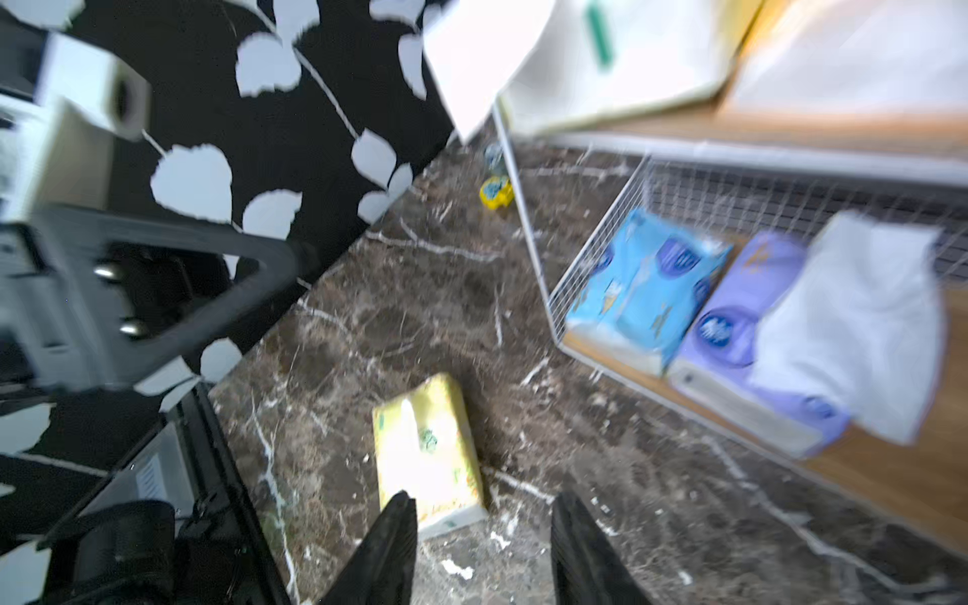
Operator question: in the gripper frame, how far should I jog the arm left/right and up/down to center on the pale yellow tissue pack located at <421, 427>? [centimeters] 5.6 centimetres to the left and 14.6 centimetres down.
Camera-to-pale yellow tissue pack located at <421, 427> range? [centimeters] 32.0 centimetres.
